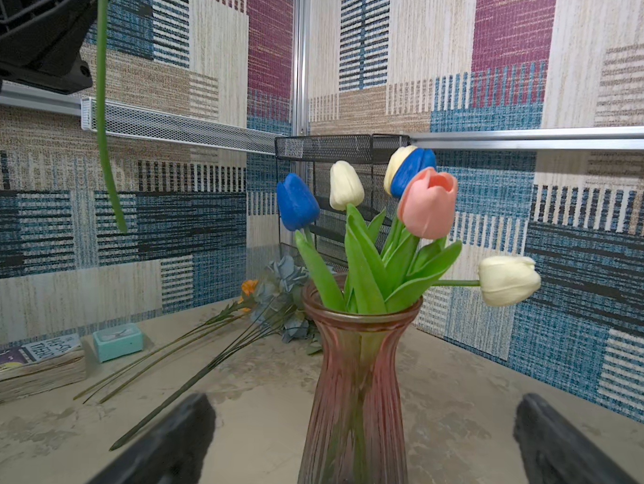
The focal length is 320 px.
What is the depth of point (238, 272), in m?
0.877
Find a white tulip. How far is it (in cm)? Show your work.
Pixel: (508, 276)
Opposite edges: (480, 283), (539, 276)
Size in pixels = √((539 - 480)² + (283 - 276)²) = 59 px
True size ≈ 4.1 cm
Depth = focal length · true size / size in pixels = 320 · 4.1 / 59 = 22.2 cm
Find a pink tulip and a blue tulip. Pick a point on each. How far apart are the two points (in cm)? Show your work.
Pink tulip: at (430, 195), depth ≈ 17.7 cm
Blue tulip: at (298, 205), depth ≈ 26.4 cm
Gap in the image plane ≈ 9.1 cm
Depth gap = 26.4 - 17.7 = 8.7 cm
Distance = √(gap in the image plane² + depth gap²) = √(9.1² + 8.7²) = 12.6 cm
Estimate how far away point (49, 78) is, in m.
0.222
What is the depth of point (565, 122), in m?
0.521
